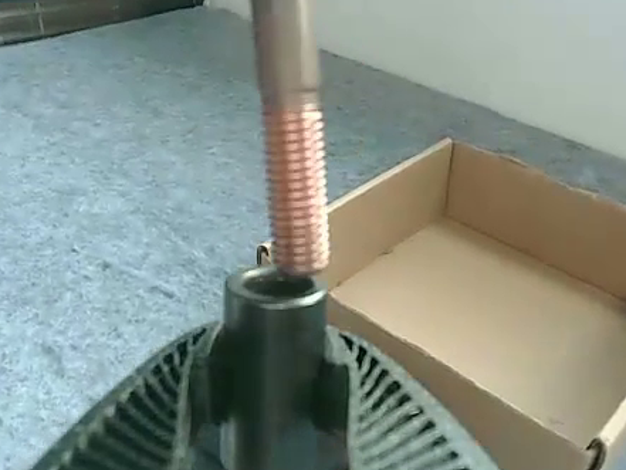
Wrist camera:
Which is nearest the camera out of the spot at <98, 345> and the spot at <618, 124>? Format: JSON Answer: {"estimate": "spot at <98, 345>"}
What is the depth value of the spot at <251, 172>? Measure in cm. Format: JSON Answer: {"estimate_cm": 43.4}
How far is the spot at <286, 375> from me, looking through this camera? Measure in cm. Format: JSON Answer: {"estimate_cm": 11.2}
